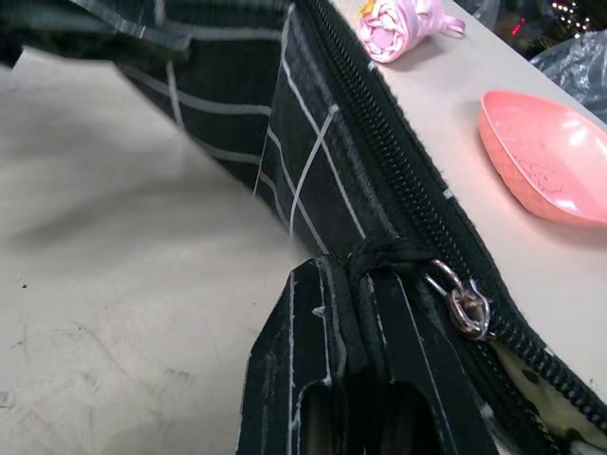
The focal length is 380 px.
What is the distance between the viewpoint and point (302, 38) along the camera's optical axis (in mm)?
100

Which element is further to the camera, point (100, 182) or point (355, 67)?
point (100, 182)

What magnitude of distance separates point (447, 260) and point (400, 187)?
19 millimetres

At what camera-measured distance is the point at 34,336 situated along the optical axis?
5.51 inches

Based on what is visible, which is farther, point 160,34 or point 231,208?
point 231,208

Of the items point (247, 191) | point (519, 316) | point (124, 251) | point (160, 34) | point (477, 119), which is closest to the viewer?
point (519, 316)

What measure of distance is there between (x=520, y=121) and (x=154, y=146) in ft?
0.989

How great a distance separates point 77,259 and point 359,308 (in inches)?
5.59

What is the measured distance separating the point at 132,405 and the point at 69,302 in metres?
0.049

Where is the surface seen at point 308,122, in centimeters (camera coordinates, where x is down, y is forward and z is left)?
(-3.0, 10.9, -0.3)

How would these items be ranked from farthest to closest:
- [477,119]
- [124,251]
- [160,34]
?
1. [477,119]
2. [124,251]
3. [160,34]

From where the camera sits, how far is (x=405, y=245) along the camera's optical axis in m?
0.080

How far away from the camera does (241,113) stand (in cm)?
15.7

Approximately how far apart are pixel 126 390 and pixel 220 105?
0.118 m

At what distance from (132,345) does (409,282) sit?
4.70 inches

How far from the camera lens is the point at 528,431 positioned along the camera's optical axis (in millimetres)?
67

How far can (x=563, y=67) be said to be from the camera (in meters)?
0.683

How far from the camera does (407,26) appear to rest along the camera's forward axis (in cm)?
32.1

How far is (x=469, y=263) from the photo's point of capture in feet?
0.246

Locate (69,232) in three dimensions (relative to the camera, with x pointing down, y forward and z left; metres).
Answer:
(0.002, 0.168, 0.104)

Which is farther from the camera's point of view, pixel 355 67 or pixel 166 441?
pixel 166 441

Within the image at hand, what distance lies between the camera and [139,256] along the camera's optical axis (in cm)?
17.1

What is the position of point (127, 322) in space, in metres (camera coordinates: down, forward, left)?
(0.039, 0.153, 0.070)
